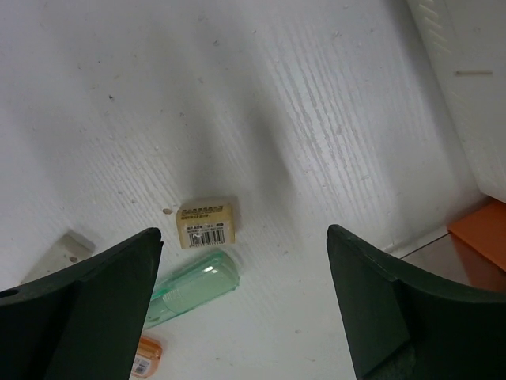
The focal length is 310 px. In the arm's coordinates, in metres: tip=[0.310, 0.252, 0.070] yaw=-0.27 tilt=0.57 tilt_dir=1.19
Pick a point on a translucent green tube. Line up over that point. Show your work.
Translucent green tube: at (209, 277)
Going straight down, the gripper lands at: (241, 202)
Gap right in the picture ~ -0.021 m
Gap up in the picture ~ -0.048 m
Picture right, in the arm's axes = (cos(yaw), sin(yaw)) = (cos(-0.27), sin(-0.27)) = (0.964, -0.267)
Picture up, in the arm's axes = (-sin(yaw), cos(yaw)) = (0.267, 0.964)
Move = gap right * picture right + gap up * picture up = -0.021 * (0.964, -0.267) + (-0.048) * (0.267, 0.964) = (-0.033, -0.041) m
New position = tip + move = (0.310, 0.252) + (-0.033, -0.041) = (0.277, 0.211) m
Distance to move = sqrt((-0.033)**2 + (-0.041)**2) = 0.053 m
Lined up to begin with (within 0.02 m)? 0.053 >= 0.02, so no
